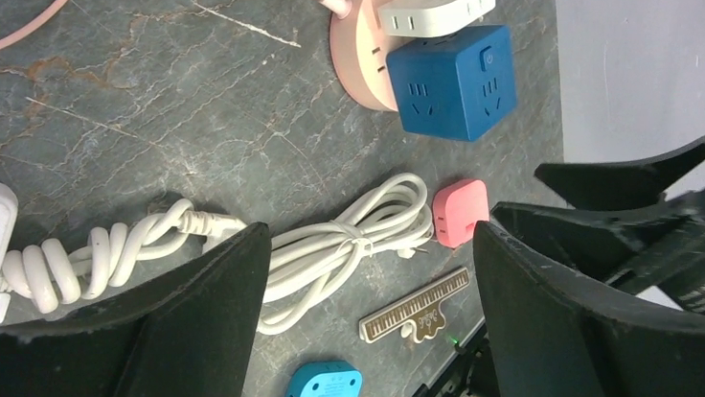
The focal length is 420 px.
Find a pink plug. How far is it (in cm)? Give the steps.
Pixel: (460, 200)
Opposite edges: (457, 182), (465, 242)
Size in the image = √((465 − 457)² + (242 − 182)²) = 61 px
True size ≈ 6.0 cm
Distance = focal length × true size / size in the image = 420 × 6.0 / 61 = 41.3 cm
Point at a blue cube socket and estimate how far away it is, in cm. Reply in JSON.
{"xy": [451, 72], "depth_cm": 24.4}
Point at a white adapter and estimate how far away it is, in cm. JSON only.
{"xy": [432, 11], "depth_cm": 22.8}
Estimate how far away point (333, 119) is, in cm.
29.5
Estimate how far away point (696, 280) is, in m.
0.242
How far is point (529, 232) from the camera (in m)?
0.278
